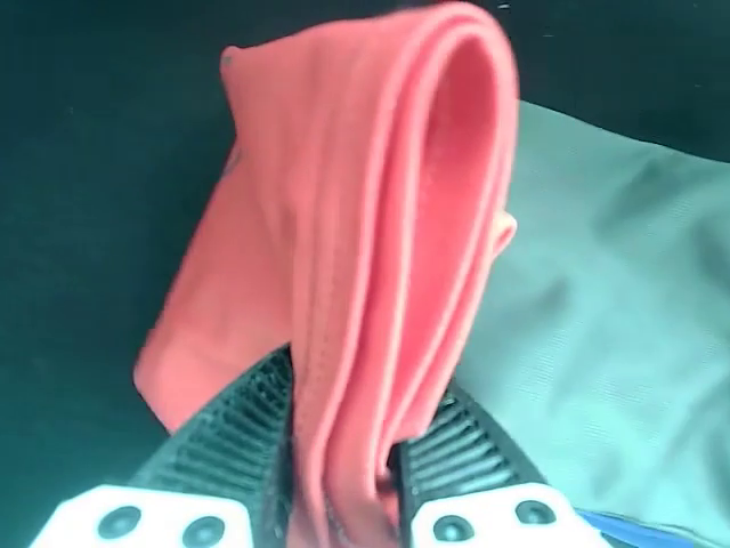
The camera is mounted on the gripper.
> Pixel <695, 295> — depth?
Pixel <695, 295> sits 20.6 cm from the camera.
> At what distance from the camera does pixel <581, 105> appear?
The distance between the lens and pixel <581, 105> is 26.1 cm.
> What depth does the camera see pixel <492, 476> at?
Pixel <492, 476> is at a depth of 8.6 cm.
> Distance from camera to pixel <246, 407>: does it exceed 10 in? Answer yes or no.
no
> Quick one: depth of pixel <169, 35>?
From the lens, pixel <169, 35> is about 23.8 cm away.
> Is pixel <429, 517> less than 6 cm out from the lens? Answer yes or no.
no
